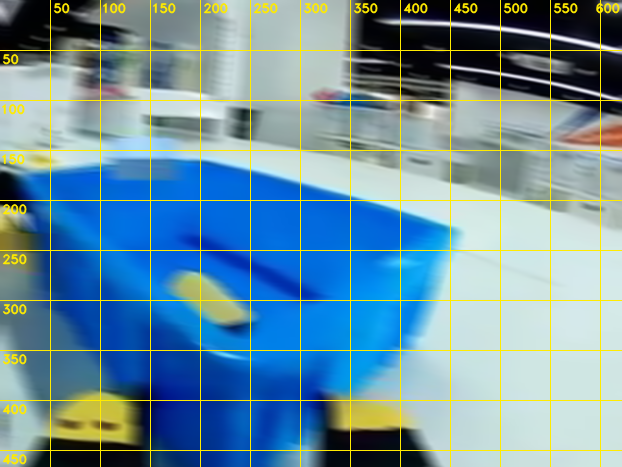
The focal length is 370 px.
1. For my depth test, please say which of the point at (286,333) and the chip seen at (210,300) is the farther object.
chip seen at (210,300)
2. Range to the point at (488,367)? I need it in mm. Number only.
201
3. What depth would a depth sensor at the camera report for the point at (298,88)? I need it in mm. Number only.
2942
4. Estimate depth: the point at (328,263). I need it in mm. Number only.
234
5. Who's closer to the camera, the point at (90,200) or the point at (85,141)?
point at (90,200)
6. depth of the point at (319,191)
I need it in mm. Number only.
234
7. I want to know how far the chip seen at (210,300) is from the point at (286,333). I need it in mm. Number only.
121
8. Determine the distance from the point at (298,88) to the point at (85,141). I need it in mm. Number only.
2296
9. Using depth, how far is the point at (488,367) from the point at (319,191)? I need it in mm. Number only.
156
